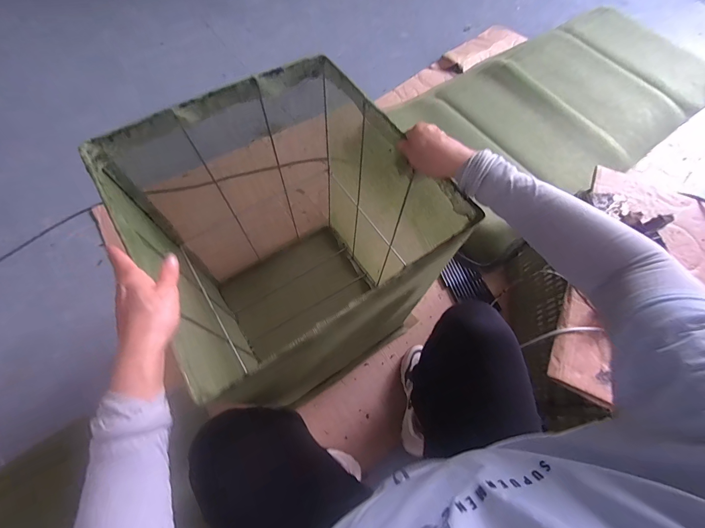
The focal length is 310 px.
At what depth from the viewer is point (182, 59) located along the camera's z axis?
136.1cm

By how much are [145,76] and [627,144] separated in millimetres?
2003

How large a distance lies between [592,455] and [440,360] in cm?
29.7

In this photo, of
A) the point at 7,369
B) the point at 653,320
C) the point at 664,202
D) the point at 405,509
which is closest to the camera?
the point at 653,320

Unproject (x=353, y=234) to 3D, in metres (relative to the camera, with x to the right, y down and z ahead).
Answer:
(0.004, -0.085, 0.886)

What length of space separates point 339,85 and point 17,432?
1131 millimetres

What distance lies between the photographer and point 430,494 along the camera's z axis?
29.6 centimetres

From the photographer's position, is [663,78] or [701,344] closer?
[701,344]

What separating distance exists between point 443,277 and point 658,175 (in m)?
1.004

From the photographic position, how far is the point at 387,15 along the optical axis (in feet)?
5.061

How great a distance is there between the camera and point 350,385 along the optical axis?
2.768ft

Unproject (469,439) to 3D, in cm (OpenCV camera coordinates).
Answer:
(19.8, 29.7, 52.7)

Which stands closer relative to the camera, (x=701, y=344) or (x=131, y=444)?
(x=701, y=344)

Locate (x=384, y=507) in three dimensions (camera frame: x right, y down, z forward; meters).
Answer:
(0.032, 0.242, 0.310)

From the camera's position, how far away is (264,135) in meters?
1.181

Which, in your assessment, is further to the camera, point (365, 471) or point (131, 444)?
point (365, 471)

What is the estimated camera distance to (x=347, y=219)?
0.864 metres

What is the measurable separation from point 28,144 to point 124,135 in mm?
1005

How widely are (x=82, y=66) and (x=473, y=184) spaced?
5.776 feet

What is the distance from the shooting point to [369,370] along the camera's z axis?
858 mm

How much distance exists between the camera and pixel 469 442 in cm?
52.6

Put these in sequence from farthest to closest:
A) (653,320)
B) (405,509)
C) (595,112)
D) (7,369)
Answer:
(595,112)
(7,369)
(405,509)
(653,320)

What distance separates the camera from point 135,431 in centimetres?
26.9
